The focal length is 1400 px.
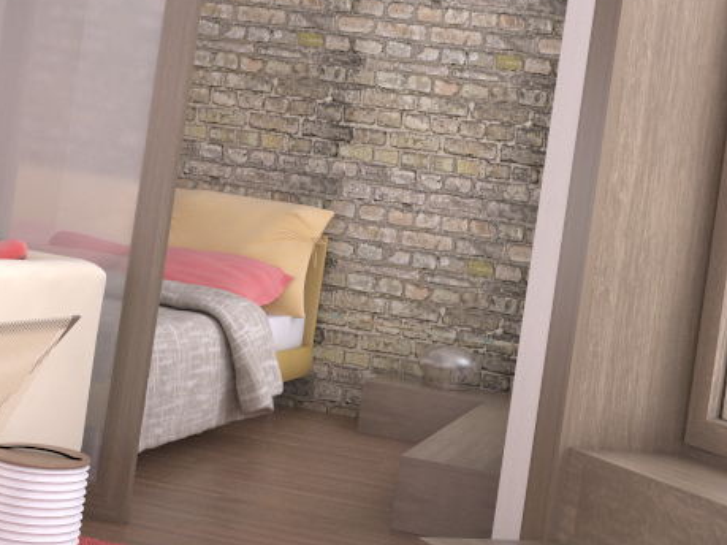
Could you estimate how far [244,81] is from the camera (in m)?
7.01

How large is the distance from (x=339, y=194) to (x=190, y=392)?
6.58ft

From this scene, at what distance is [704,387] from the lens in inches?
145

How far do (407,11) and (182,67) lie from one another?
2916 mm

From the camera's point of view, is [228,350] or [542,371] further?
[228,350]

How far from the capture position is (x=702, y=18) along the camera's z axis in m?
3.64

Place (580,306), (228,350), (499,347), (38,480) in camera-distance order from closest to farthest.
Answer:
(38,480)
(580,306)
(228,350)
(499,347)

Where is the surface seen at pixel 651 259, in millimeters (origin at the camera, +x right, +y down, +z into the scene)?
(749, -36, 3647)

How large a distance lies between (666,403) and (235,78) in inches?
152

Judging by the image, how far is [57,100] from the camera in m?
4.19

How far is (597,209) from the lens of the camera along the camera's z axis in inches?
140

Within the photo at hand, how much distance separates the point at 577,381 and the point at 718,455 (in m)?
0.42

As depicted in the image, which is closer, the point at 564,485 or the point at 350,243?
the point at 564,485

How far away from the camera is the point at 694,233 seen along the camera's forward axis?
12.1ft

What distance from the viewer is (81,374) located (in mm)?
3892

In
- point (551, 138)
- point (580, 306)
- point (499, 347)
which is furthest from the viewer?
point (499, 347)

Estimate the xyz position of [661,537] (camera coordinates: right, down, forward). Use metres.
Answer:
(0.68, 0.60, 3.24)

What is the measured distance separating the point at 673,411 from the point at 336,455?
89.6 inches

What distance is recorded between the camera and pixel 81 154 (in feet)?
13.7

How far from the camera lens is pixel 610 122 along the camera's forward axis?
3.55 m

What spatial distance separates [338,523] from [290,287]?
2.21 meters

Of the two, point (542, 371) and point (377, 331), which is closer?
point (542, 371)

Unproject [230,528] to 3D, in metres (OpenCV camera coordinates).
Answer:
(-0.40, 0.77, 4.27)
